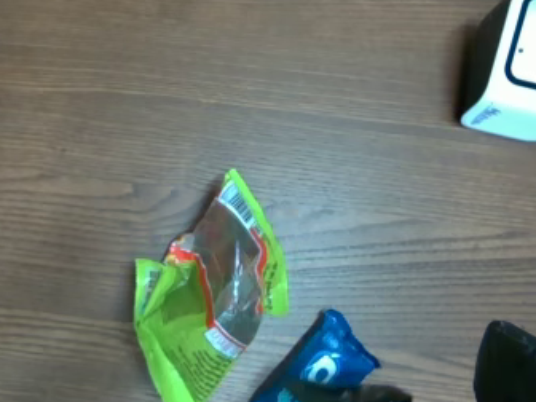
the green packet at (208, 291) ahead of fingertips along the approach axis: 25.0 cm
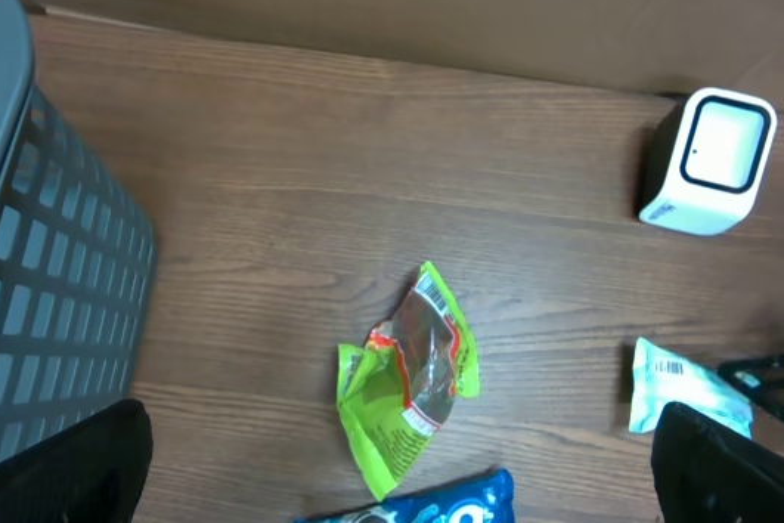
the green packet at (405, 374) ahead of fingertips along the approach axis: 25.2 cm
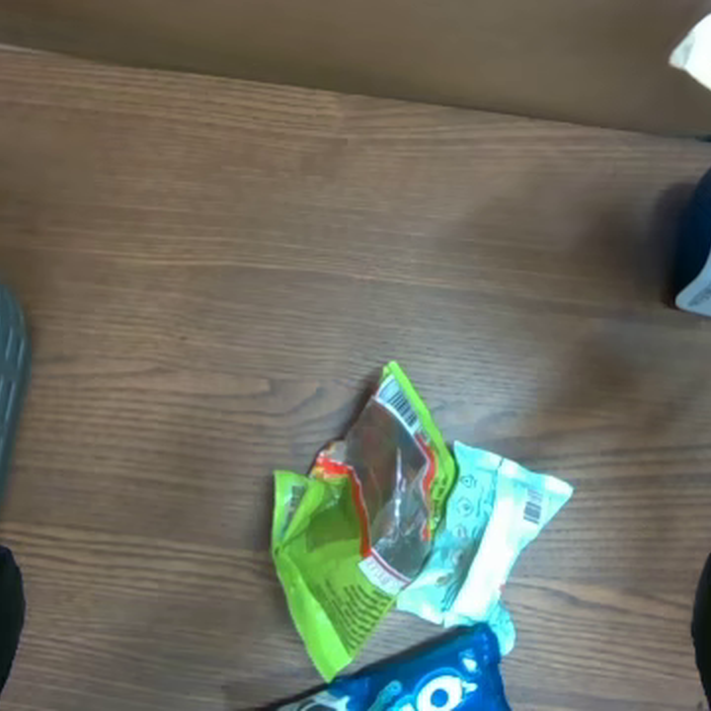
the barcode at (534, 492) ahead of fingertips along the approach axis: 28.4 cm
